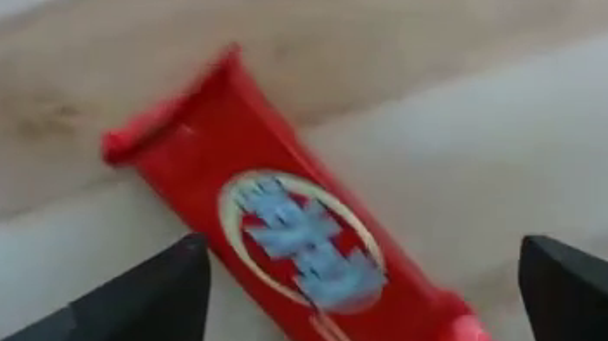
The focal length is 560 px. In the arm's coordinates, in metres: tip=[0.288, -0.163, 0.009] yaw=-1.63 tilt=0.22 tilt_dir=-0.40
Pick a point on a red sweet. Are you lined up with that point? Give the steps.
Red sweet: pixel (390, 334)
Where the gripper would land: (364, 249)
Error right in the picture ≈ 0.006 m
Error up in the picture ≈ -0.020 m
Picture right, in the arm's axes = (cos(yaw), sin(yaw)) = (cos(-1.63), sin(-1.63)) = (-0.059, -0.998)
Picture up, in the arm's axes = (-sin(yaw), cos(yaw)) = (0.998, -0.059)
Move = error right × picture right + error up × picture up = 0.006 × (-0.059, -0.998) + (-0.020) × (0.998, -0.059) = (-0.020, -0.005) m
New position = tip + move = (0.288, -0.163) + (-0.020, -0.005) = (0.268, -0.168) m
Distance to move = √((-0.020)² + (-0.005)²) = 0.021 m
Lined up (within 0.02 m)? 0.021 ≥ 0.02, so no
